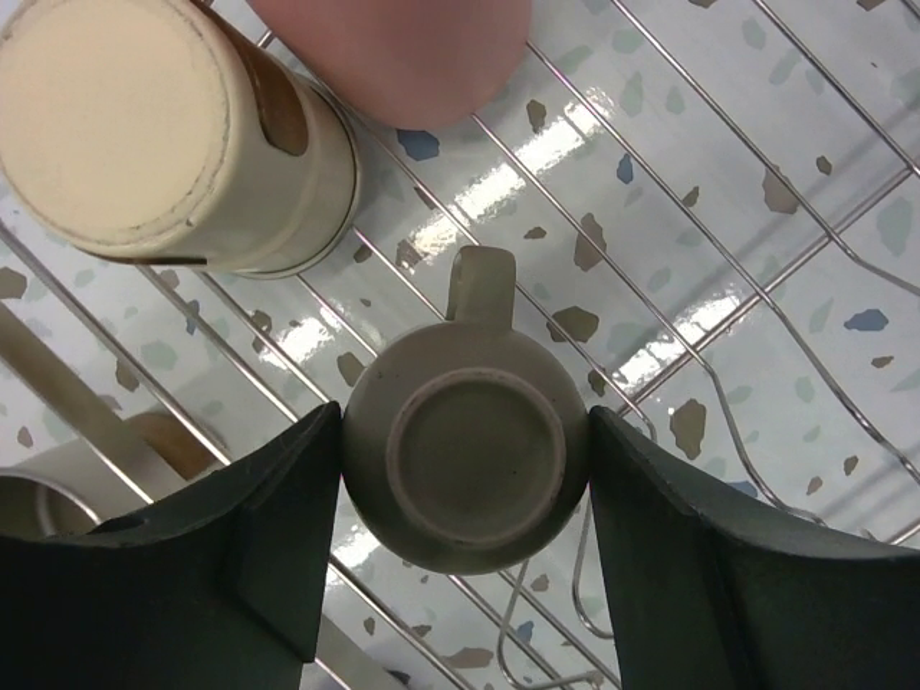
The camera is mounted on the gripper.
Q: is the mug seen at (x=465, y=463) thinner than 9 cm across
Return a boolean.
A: true
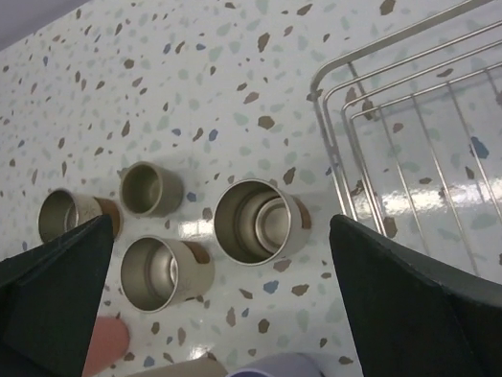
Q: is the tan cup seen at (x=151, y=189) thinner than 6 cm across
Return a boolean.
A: false
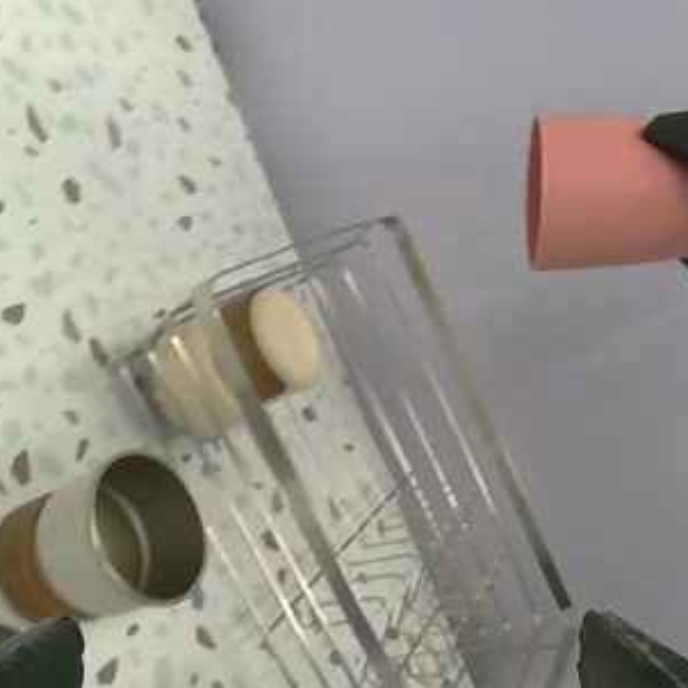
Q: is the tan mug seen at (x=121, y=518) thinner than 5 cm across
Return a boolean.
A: false
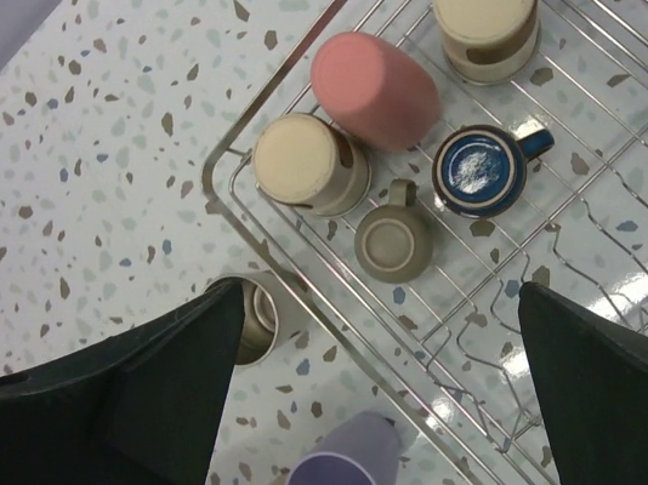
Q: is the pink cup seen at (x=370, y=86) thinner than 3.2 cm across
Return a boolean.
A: false
